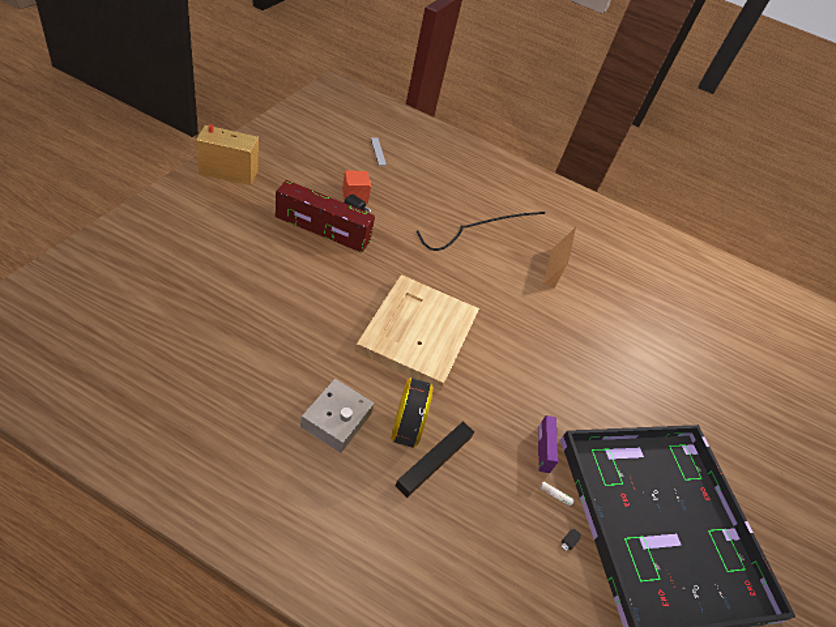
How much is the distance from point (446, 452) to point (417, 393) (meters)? 0.094 metres
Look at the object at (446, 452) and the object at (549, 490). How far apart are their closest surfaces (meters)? 0.108 metres
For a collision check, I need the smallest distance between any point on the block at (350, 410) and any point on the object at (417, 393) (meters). 0.032 metres
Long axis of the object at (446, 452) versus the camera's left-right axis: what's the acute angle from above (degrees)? 47°
